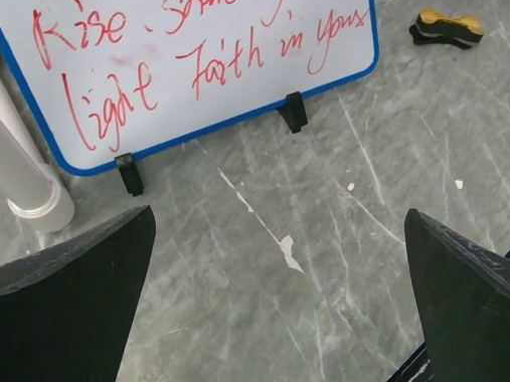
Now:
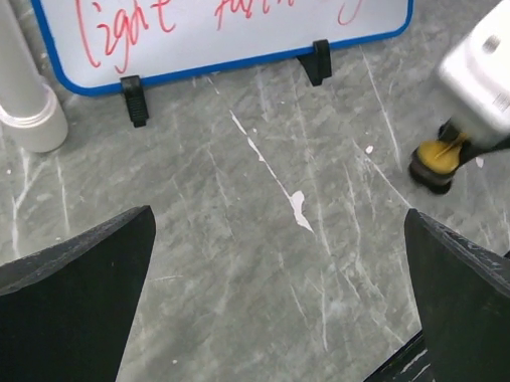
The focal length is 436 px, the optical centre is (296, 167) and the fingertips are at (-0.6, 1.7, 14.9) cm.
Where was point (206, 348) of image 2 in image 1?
out of view
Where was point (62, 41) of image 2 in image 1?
[60, 133]
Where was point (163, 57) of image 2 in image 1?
[150, 132]
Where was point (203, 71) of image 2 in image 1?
[188, 138]
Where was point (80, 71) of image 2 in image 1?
[79, 156]
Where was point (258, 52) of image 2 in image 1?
[236, 112]
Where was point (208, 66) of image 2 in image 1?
[192, 133]
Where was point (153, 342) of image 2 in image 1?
out of view
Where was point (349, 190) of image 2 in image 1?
[334, 229]
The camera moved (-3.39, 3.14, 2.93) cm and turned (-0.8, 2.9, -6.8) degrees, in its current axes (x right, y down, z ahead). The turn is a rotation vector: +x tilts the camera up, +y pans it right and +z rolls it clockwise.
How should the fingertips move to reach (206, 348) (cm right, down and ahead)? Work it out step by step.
In image 1: out of view, so can't triangulate
Depth by eye ≈ 27.3 cm
Right of the camera = (x - centre x) · depth / focal length = (206 - 296) · 27.3 / 436 = -5.6 cm
Down from the camera = (y - centre y) · depth / focal length = (348 - 167) · 27.3 / 436 = 11.3 cm
Offset = (right, down, depth) - fingertips = (-5.6, 11.3, 27.3) - (-0.6, 1.7, 14.9) = (-5.0, 9.6, 12.4) cm
Would the fingertips close on that exact spot? no
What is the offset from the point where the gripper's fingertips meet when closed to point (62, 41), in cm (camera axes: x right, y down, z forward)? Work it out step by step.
In image 1: (60, 133)
Lens distortion: small
With the camera's turn undone = (60, 133) rotated by (0.8, -2.9, 6.8) degrees = (37, 96)
Disparity in y = 96 - 41 = 55 px
Pixels from centre = 96 - 167 = -71 px
Depth = (focal length · move down - pixels from centre · move ahead) / disparity = (436 · 3.14 - (-71) · 2.93) / 55 = (1369.04 - (-208.03)) / 55 = 1577.07 / 55 = 28.7 cm
Right of the camera ≈ -15.6 cm
Down from the camera ≈ -8.4 cm
Offset = (right, down, depth) - fingertips = (-15.6, -8.4, 28.7) - (-0.6, 1.7, 14.9) = (-15.0, -10.1, 13.8) cm
Would the fingertips close on that exact spot? no
